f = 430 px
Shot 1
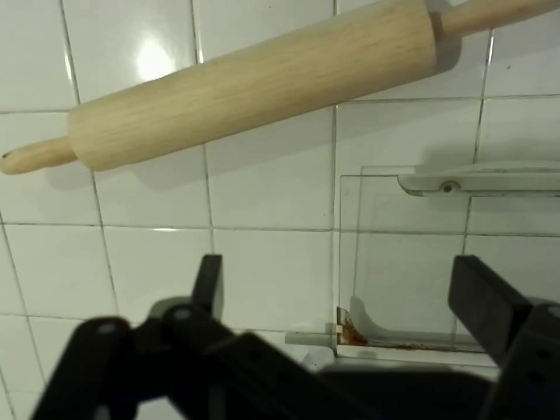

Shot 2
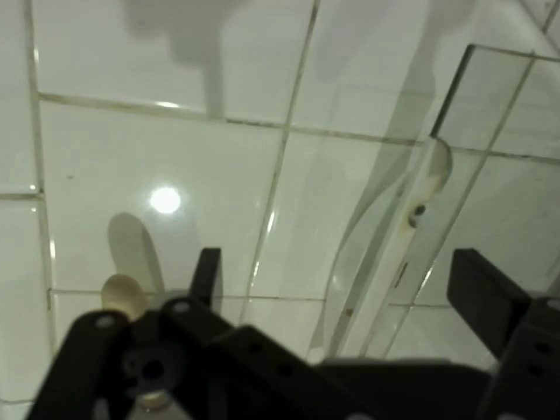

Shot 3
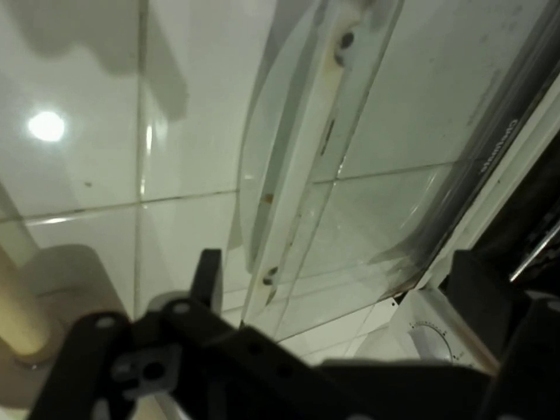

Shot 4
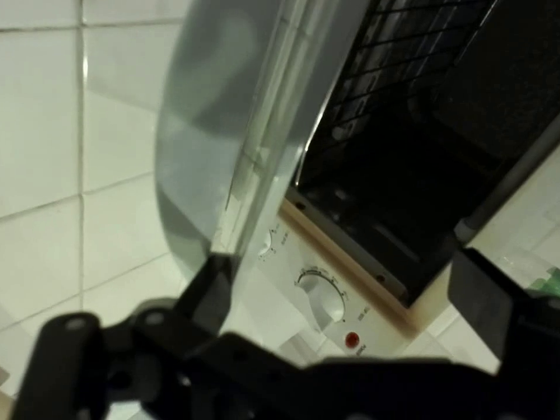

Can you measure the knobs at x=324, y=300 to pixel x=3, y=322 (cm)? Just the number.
23
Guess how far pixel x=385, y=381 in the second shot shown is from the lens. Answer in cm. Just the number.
9
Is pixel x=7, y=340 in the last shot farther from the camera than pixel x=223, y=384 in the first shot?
Yes.
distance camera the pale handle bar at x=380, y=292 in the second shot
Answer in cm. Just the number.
22
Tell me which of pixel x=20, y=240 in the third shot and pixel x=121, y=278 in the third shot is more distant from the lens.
pixel x=121, y=278 in the third shot
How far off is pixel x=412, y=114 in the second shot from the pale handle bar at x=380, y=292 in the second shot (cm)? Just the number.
9
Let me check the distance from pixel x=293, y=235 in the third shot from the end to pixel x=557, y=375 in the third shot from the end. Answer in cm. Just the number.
16
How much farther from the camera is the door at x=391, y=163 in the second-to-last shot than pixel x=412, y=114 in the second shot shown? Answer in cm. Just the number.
5
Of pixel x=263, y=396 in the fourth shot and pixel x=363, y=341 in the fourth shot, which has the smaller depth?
pixel x=263, y=396 in the fourth shot
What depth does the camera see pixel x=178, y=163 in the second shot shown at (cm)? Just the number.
20
